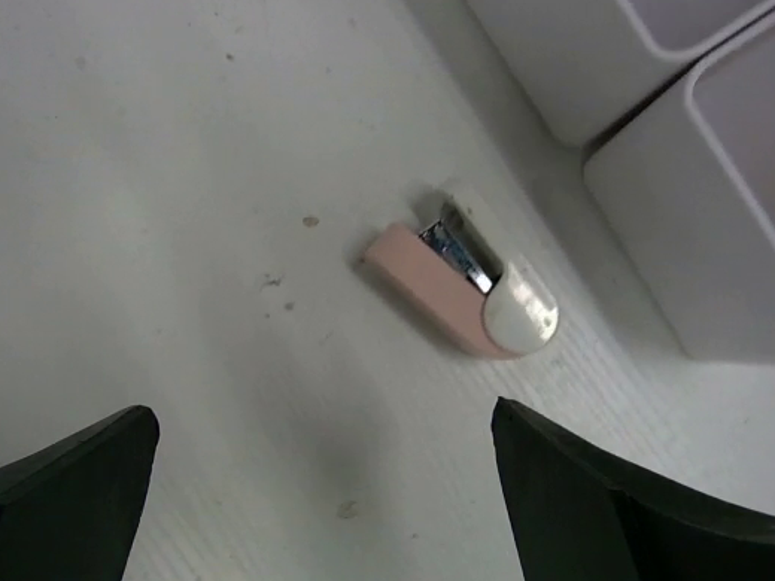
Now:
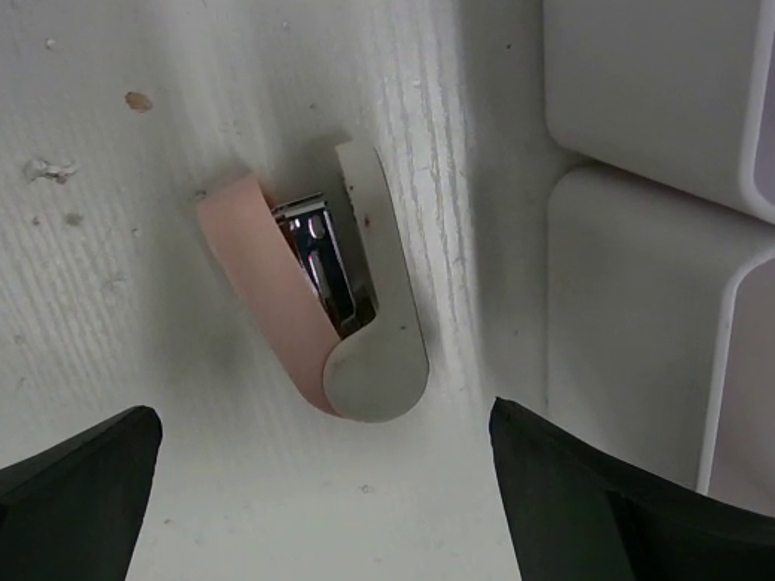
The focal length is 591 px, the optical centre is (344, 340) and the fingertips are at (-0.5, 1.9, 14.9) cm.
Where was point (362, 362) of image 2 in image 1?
[507, 304]
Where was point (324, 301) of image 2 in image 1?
[465, 276]
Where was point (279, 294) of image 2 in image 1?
[436, 278]
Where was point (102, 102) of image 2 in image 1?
[290, 229]
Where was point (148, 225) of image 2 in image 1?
[334, 292]
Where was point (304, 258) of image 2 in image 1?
[441, 253]
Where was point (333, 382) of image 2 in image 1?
[492, 325]
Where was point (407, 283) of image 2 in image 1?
[512, 238]
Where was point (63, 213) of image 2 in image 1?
[282, 304]
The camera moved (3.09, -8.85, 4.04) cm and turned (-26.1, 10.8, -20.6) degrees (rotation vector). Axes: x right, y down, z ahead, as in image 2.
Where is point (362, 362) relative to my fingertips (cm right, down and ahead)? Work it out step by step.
Same point in image 1: (507, 304)
Lens distortion: small
Corrected for the turn = (507, 304) rotated by (26.1, -10.8, 20.6) degrees = (458, 66)
Disparity in y = 66 − 362 = -296 px
Pixels from centre = 66 − 340 = -274 px
Depth = (focal length × move down − pixels from centre × move ahead) ÷ disparity = (591 × (-8.85) − (-274) × 4.04) ÷ (-296) = (-5230.35 − (-1106.96)) ÷ (-296) = -4123.39 ÷ (-296) = 13.9 cm
Right of the camera = (x − centre x) × depth ÷ focal length = (362 − 344) × 13.9 ÷ 591 = 0.4 cm
Down from the camera = (y − centre y) × depth ÷ focal length = (362 − 340) × 13.9 ÷ 591 = 0.5 cm
From the fingertips = (right, down, depth) − fingertips = (0.4, 0.5, 13.9) − (-0.5, 1.9, 14.9) = (0.9, -1.4, -1.0) cm
If I closed now, would that point be between the fingertips? maybe
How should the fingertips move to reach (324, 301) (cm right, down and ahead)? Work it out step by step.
Same point in image 1: (465, 276)
Lens distortion: small
Corrected for the turn = (465, 276) rotated by (26.1, -10.8, 20.6) degrees = (431, 15)
Disparity in y = 15 − 301 = -286 px
Pixels from centre = 15 − 340 = -325 px
Depth = (focal length × move down − pixels from centre × move ahead) ÷ disparity = (591 × (-8.85) − (-325) × 4.04) ÷ (-286) = (-5230.35 − (-1313)) ÷ (-286) = -3917.35 ÷ (-286) = 13.7 cm
Right of the camera = (x − centre x) × depth ÷ focal length = (324 − 344) × 13.7 ÷ 591 = -0.5 cm
Down from the camera = (y − centre y) × depth ÷ focal length = (301 − 340) × 13.7 ÷ 591 = -0.9 cm
From the fingertips = (right, down, depth) − fingertips = (-0.5, -0.9, 13.7) − (-0.5, 1.9, 14.9) = (0.0, -2.8, -1.2) cm
If I closed now, would that point be between the fingertips? no
